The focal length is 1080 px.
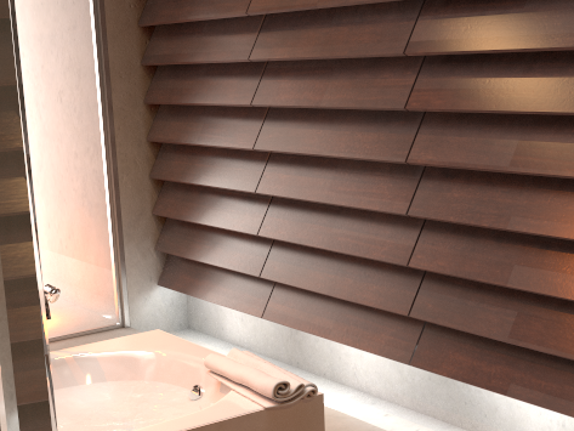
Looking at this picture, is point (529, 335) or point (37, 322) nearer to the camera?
point (37, 322)

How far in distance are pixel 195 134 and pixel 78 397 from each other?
2.23 meters

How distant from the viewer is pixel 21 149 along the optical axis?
0.33 metres

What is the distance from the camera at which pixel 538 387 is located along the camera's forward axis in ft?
11.7

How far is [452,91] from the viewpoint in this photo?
374 centimetres

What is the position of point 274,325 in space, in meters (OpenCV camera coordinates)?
(-0.06, 0.52, 5.08)

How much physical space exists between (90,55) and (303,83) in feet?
4.54

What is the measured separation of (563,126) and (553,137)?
0.14ft

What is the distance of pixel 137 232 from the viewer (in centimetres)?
554

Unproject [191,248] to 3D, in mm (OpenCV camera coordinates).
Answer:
(-476, 162, 5324)

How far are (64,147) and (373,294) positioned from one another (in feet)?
6.26

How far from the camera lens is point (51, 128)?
17.2 feet

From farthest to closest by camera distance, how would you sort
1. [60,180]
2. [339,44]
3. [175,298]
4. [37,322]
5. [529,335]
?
[175,298], [60,180], [339,44], [529,335], [37,322]

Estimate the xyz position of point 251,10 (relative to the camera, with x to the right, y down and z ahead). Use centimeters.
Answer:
(-15, -85, 460)

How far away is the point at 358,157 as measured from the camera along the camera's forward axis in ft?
13.6

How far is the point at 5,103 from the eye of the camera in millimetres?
320

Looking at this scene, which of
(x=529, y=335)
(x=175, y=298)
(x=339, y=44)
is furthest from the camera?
(x=175, y=298)

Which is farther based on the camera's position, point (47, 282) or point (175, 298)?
point (175, 298)

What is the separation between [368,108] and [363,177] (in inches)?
11.5

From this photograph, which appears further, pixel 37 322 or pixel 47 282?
pixel 47 282

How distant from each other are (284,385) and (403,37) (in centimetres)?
163

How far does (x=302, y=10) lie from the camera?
14.7ft

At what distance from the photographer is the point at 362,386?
4.59 meters
